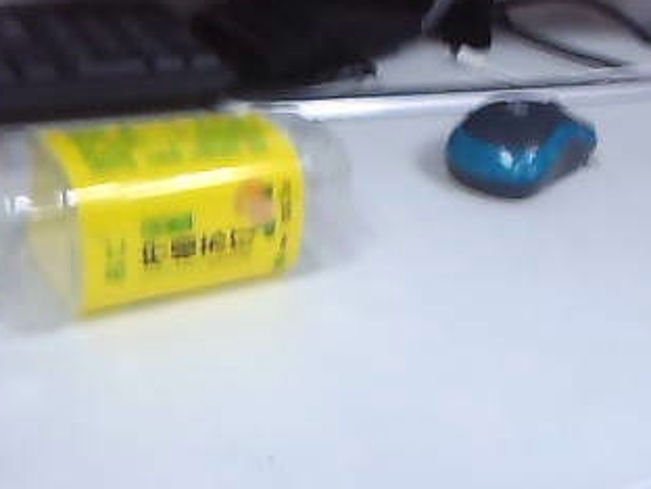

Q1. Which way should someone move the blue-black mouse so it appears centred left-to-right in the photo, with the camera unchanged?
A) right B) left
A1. B)

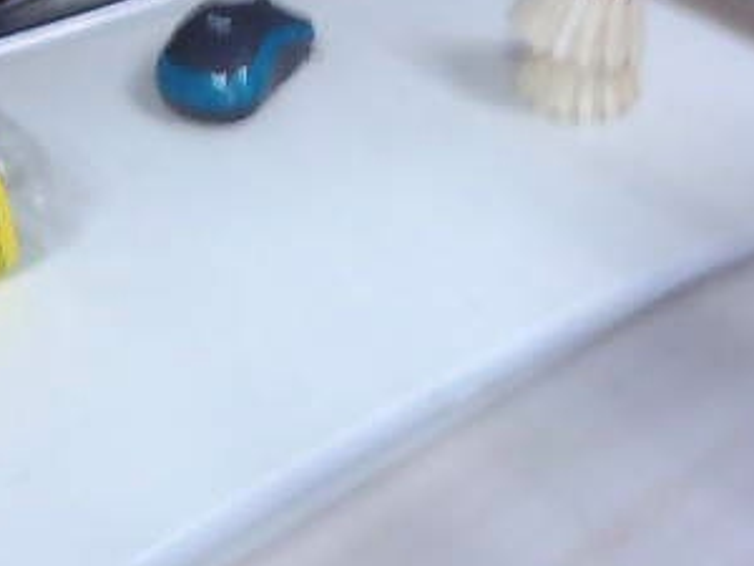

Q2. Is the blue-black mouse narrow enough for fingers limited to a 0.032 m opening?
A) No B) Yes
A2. A)

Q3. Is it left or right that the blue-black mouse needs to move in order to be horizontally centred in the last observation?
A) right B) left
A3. A)

